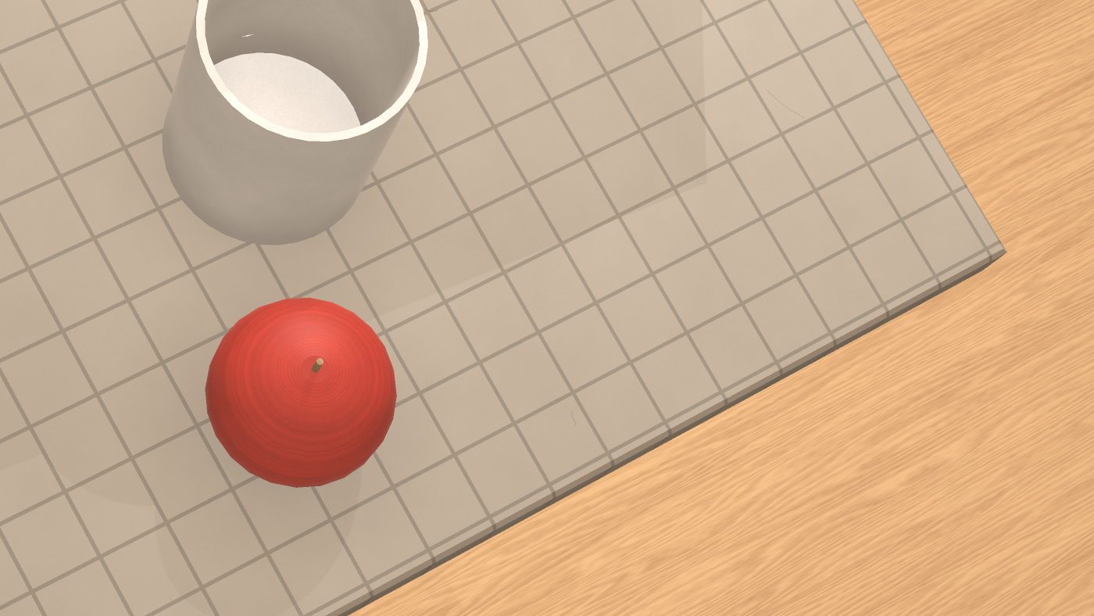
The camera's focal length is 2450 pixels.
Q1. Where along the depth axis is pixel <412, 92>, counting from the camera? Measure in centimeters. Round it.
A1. 85

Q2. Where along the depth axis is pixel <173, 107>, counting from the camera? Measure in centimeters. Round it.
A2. 90

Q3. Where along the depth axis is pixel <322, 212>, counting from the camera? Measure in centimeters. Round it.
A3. 91

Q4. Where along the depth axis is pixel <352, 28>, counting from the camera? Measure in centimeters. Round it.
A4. 91

